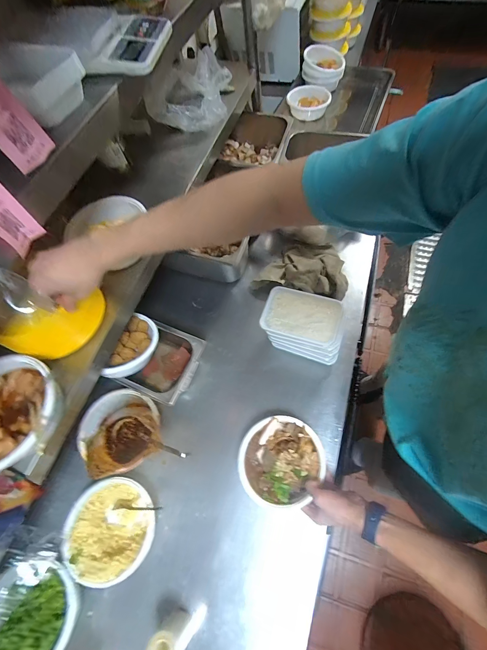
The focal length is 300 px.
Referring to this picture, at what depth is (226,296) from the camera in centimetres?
86.0

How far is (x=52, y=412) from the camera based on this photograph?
465 mm

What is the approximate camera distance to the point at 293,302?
0.648 meters

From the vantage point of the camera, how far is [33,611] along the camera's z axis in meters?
0.593

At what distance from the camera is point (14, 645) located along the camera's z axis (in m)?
0.568

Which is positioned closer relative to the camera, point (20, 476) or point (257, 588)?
point (20, 476)

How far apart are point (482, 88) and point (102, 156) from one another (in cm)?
72.1

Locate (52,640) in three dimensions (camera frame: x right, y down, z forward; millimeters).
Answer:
(-332, 557, 565)

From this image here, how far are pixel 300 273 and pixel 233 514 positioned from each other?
0.584 meters

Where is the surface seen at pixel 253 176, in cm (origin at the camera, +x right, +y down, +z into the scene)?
(1.4, -17.2, 33.7)

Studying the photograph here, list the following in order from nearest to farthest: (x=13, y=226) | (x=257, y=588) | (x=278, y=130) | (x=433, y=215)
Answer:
(x=433, y=215), (x=13, y=226), (x=257, y=588), (x=278, y=130)

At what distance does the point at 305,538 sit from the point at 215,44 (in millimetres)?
1588

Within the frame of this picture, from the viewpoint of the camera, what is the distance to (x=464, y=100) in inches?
7.49

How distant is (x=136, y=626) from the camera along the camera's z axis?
1.889 feet

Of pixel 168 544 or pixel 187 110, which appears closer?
pixel 168 544

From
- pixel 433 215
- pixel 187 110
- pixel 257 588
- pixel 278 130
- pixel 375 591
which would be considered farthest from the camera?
pixel 375 591

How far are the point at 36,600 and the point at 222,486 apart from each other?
0.382 meters

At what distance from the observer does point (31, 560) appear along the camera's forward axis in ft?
1.488

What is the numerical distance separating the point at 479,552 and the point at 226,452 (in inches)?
18.24

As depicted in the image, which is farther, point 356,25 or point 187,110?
point 356,25

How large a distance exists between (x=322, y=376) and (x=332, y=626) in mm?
1068

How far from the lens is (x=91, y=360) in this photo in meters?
0.621

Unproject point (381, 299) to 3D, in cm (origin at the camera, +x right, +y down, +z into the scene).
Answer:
(78.7, -14.4, 159.6)
